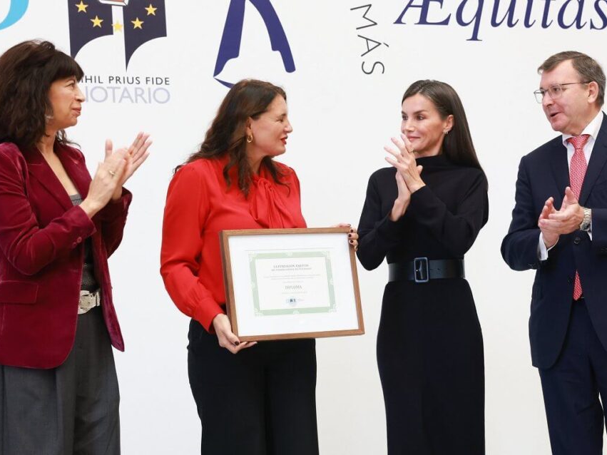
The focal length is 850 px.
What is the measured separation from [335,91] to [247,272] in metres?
1.90

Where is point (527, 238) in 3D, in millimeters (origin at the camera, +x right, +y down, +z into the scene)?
(743, 37, 2806)

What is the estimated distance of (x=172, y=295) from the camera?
2582mm

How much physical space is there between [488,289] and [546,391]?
1.69 meters

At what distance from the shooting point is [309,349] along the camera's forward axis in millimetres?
2682

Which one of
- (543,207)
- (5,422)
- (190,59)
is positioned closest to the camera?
(5,422)

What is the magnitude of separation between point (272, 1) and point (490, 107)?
1302 mm

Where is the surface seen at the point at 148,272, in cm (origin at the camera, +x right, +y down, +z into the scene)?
(-72, 21, 398)

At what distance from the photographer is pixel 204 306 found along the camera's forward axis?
2511 millimetres

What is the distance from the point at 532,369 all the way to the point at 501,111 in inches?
55.5

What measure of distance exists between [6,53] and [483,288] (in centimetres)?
287

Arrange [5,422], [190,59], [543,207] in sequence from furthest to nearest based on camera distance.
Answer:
[190,59] → [543,207] → [5,422]

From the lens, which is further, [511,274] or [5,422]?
[511,274]

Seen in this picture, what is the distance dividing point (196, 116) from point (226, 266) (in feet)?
5.47

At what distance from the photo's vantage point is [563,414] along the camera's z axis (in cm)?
279

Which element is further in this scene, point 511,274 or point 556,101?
point 511,274

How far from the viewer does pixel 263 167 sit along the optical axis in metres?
2.83

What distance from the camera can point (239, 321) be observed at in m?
2.52

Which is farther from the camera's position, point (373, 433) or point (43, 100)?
point (373, 433)

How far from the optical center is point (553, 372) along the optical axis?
2.80 meters

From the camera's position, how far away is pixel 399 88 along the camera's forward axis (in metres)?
4.38

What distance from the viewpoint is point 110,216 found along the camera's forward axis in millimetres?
2538

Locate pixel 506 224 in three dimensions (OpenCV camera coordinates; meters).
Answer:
(1.09, -0.02, 4.57)
